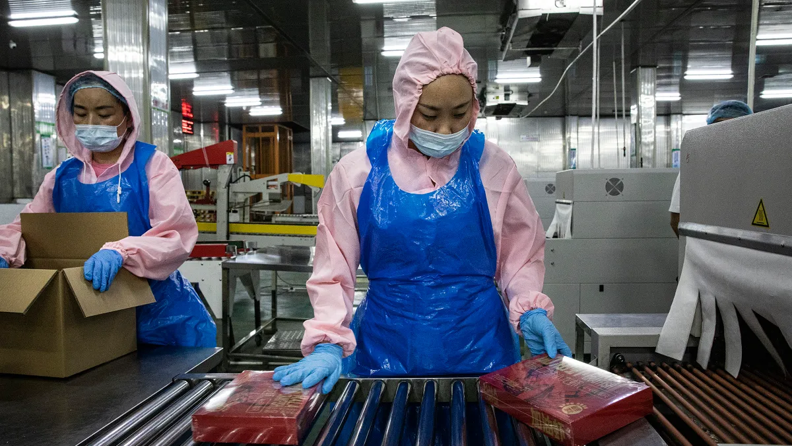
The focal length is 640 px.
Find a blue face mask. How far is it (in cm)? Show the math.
Pixel: (437, 141)
Endpoints: (410, 139), (464, 141)
Size in the image = sqrt((464 - 410)**2 + (141 - 139)**2) = 54 px
Actual size ~ 13.6 cm
Depth = focal length * actual size / size in the image = 640 * 13.6 / 54 = 161.2 cm
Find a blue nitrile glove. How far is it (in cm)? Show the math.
Pixel: (313, 368)
Endpoints: (273, 379), (340, 359)
Size in the image = sqrt((340 - 273)**2 + (379 - 359)**2) = 70 px
Actual size ~ 14.2 cm
Depth = focal length * actual size / size in the image = 640 * 14.2 / 70 = 129.8 cm
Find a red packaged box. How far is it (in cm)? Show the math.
Pixel: (566, 398)
Endpoints: (480, 385), (650, 410)
Size in the image = sqrt((650 - 480)**2 + (410 - 385)**2) = 172 px
Actual size ~ 30.6 cm
Depth = focal length * actual size / size in the image = 640 * 30.6 / 172 = 113.9 cm
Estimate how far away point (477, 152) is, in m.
1.702
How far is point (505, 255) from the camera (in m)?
1.708
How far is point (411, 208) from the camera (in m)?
1.594
